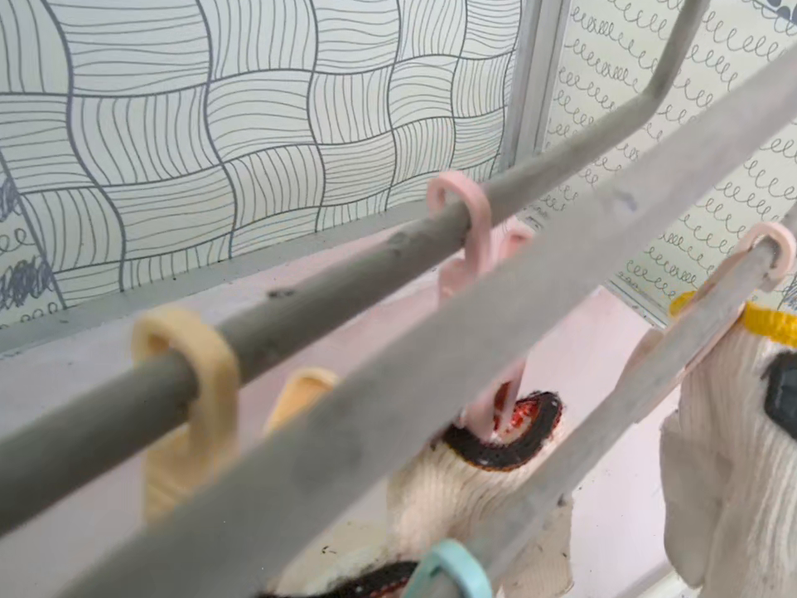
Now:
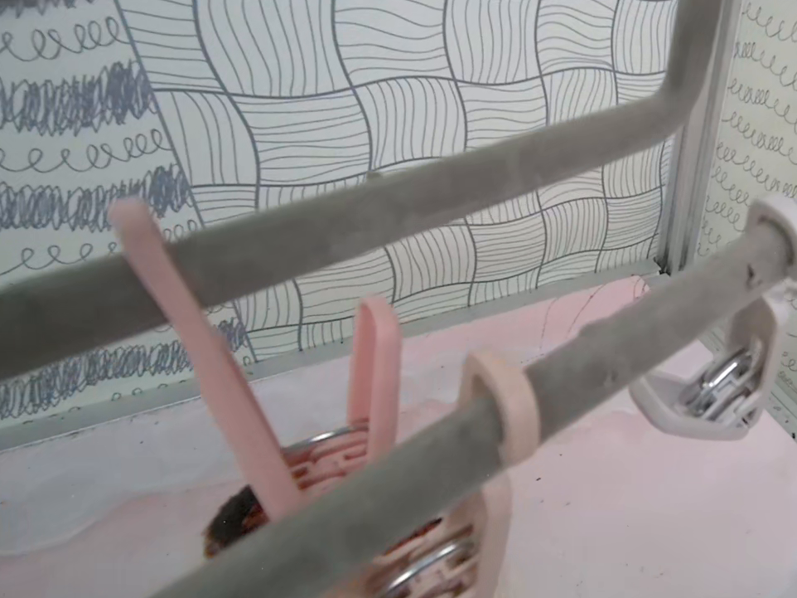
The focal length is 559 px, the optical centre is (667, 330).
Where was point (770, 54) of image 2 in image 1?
out of view
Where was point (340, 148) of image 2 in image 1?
[174, 54]
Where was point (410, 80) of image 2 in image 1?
out of view
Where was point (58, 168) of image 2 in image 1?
out of view
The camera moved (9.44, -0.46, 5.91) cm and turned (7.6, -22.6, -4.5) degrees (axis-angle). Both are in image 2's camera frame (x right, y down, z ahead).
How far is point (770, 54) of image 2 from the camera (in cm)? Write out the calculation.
Match in image 1: out of view, so can't triangulate
Depth ≈ 46.9 cm
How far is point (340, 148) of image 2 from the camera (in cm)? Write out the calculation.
Match in image 1: (174, 54)
Lens distortion: small, but non-square pixels can throw off triangulation
Depth ≈ 38.8 cm
